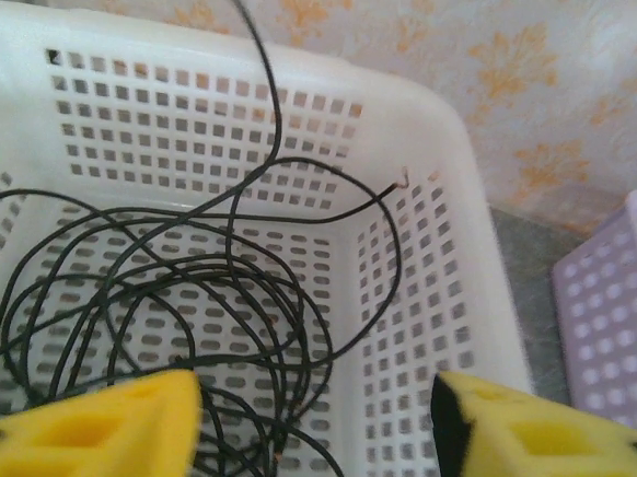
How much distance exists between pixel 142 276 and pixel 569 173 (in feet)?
1.039

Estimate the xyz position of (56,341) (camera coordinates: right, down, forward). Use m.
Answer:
(-0.134, 0.053, 0.214)

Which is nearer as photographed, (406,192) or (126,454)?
(126,454)

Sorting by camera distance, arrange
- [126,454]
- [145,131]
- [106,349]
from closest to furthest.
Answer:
[126,454], [106,349], [145,131]

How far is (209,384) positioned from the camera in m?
0.221

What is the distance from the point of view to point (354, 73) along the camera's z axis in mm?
227

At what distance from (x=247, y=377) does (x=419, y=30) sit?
0.781 feet

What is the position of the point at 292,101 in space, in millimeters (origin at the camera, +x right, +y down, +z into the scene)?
(-14, -74, 230)

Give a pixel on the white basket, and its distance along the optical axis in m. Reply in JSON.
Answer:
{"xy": [418, 149], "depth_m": 0.229}

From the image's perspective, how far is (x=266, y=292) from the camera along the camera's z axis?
0.253m

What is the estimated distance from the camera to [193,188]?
10.51 inches

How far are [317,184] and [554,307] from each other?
0.194m

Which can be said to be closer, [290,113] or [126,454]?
[126,454]

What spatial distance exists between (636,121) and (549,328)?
0.150 metres

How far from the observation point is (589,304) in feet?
0.909

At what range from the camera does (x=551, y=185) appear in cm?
34.9

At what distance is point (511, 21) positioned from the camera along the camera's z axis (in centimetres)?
26.0

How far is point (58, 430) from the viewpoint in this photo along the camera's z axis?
2.68 inches
